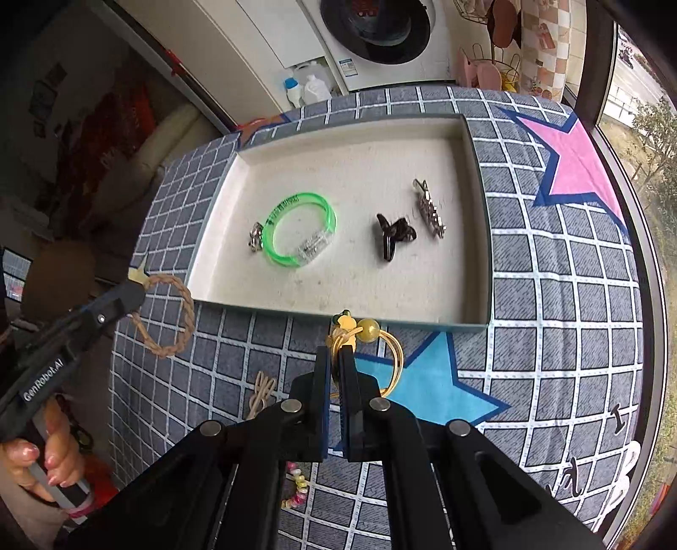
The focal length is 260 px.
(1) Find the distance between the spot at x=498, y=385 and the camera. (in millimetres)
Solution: About 155 mm from the camera.
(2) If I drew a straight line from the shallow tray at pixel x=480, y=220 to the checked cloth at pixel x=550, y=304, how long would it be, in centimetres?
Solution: I get 9.0 cm.
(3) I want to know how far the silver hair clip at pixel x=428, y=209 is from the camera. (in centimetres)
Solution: Approximately 20.1 cm.
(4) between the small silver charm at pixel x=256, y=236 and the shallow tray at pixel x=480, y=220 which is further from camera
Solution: The small silver charm is deeper.
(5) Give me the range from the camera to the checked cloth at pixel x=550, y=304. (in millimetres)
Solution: Somewhere near 153 mm.
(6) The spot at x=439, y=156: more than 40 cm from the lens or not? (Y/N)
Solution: N
